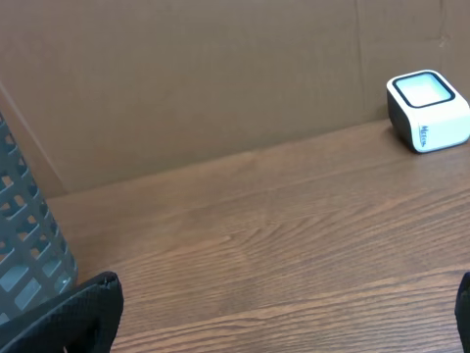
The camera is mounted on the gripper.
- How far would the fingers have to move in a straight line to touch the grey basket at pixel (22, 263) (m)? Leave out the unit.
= 0.288
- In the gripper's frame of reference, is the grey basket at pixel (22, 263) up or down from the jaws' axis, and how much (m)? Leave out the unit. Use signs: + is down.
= 0.113
